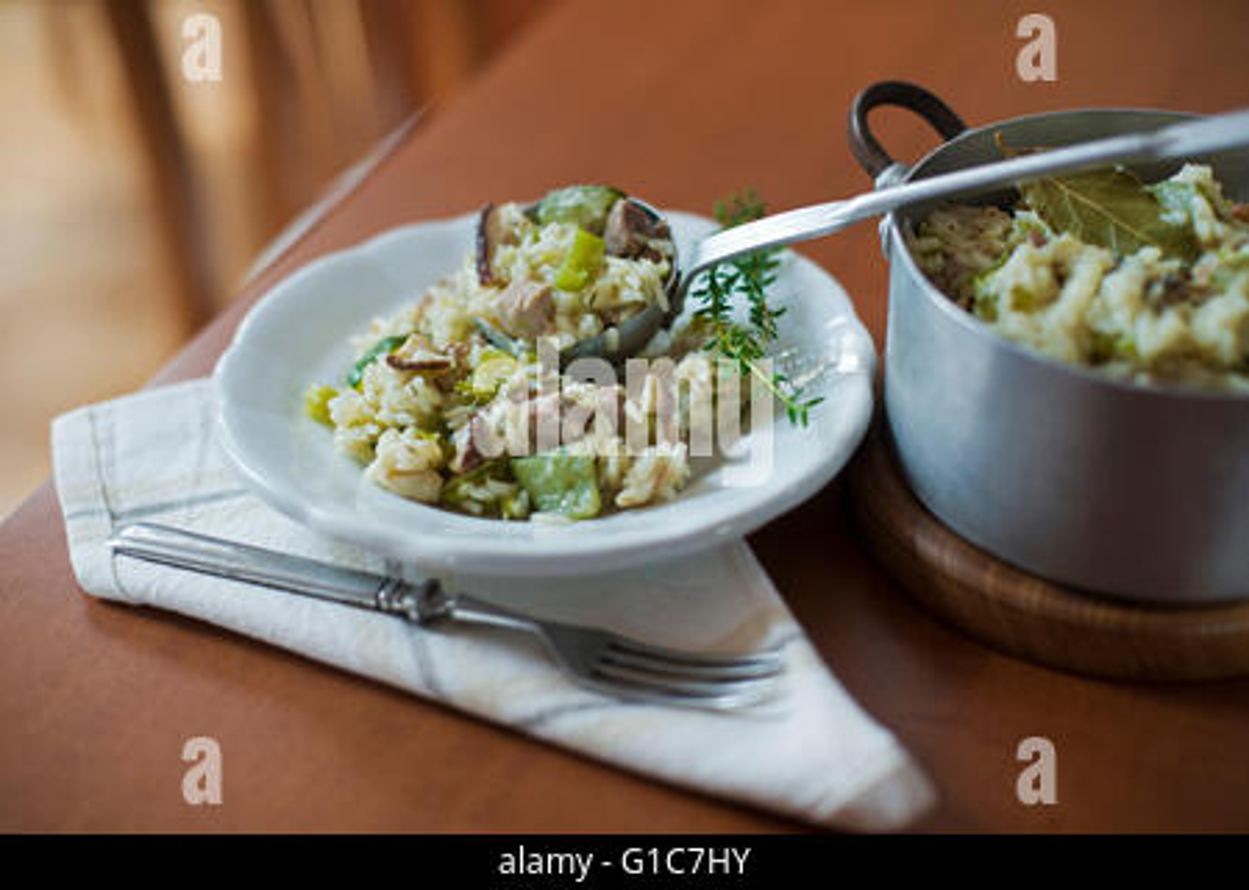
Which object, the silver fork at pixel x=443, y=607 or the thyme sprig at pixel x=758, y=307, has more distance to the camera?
thyme sprig

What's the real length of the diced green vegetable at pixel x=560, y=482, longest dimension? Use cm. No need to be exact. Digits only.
3

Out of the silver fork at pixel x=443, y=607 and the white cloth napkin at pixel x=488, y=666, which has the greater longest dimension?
white cloth napkin

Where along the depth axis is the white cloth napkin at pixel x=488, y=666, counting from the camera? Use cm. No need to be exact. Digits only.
50

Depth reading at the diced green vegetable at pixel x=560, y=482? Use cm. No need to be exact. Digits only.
54

